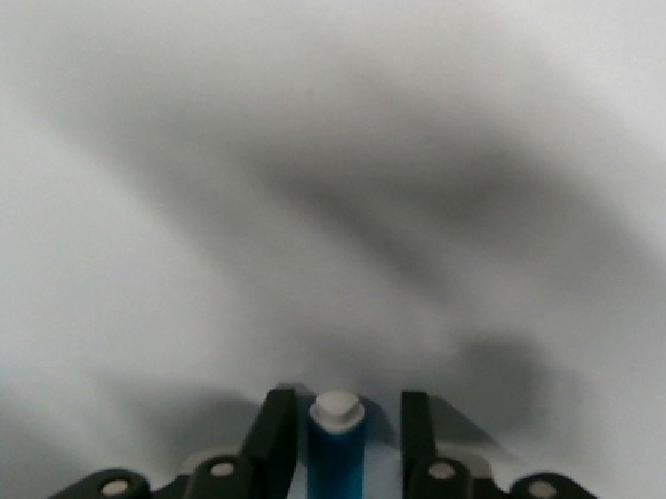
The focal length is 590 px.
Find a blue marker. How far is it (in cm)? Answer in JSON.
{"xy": [334, 484], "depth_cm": 15.5}
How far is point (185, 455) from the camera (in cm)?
17.1
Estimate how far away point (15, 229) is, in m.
0.159
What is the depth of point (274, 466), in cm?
12.9
